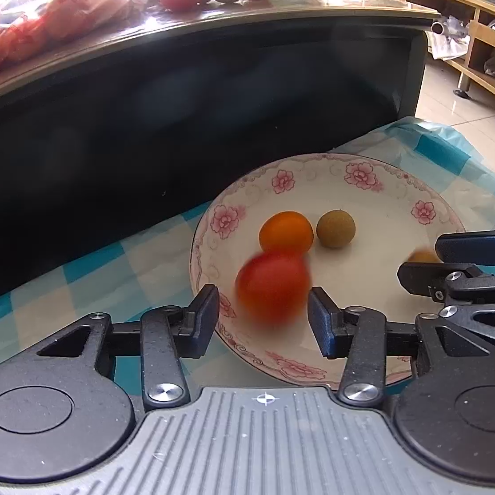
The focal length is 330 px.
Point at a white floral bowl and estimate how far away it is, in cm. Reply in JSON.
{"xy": [398, 215], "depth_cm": 22.7}
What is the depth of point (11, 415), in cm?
4.4
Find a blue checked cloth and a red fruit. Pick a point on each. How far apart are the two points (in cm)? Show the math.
Blue checked cloth: at (138, 273), depth ≈ 22.0 cm
Red fruit: at (272, 285), depth ≈ 16.8 cm
Offset across the image ≈ 9.2 cm
Depth offset = 22.0 − 16.8 = 5.2 cm
Total distance = √(offset across the image² + depth offset²) = √(9.2² + 5.2²) = 10.6 cm
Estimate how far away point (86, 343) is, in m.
0.076
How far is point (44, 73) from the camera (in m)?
0.149
